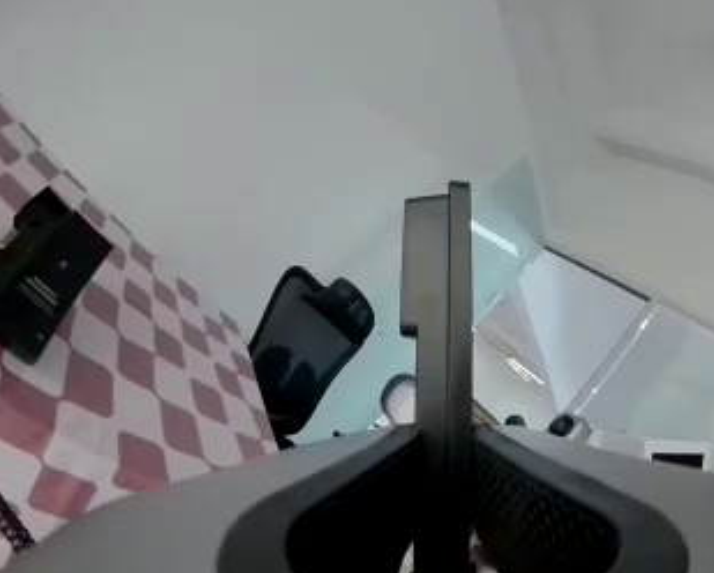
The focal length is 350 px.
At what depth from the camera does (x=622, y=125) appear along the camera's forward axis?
195.1 centimetres

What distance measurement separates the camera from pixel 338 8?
1149mm

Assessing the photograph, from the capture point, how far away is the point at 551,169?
7.040 feet

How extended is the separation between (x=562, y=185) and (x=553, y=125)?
494mm

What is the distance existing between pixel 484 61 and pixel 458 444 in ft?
6.246

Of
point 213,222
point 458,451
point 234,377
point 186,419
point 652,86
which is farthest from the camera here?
point 652,86

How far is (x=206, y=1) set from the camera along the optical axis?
98.9 cm

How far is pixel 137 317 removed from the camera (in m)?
0.579

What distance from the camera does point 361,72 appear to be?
130.9cm

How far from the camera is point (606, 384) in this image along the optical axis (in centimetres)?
162.2

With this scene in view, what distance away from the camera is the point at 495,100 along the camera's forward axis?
5.243 feet

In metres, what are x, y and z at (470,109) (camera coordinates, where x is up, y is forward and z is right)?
(0.906, 1.574, 0.548)

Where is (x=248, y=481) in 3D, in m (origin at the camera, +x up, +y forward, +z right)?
(-0.045, 0.078, -0.027)

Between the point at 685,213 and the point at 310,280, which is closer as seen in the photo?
the point at 310,280

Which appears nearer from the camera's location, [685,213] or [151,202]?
[151,202]

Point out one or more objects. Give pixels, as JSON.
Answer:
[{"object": "black telephone", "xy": [31, 269]}]

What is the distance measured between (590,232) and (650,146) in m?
0.850

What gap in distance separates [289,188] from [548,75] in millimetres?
1831
